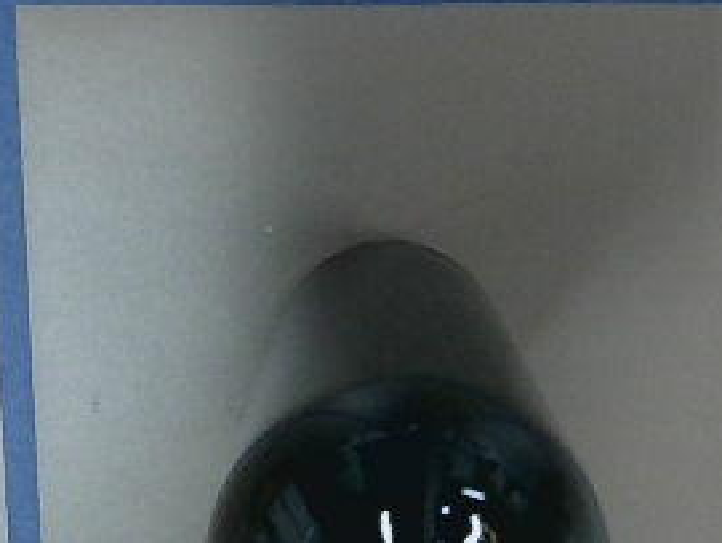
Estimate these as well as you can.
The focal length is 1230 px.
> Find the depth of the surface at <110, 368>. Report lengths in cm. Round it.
37 cm
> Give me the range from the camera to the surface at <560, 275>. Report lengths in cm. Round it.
36 cm
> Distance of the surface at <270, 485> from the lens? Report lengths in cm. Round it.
21 cm
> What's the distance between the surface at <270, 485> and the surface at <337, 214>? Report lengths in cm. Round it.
15 cm
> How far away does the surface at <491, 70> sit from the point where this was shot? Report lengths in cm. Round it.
35 cm
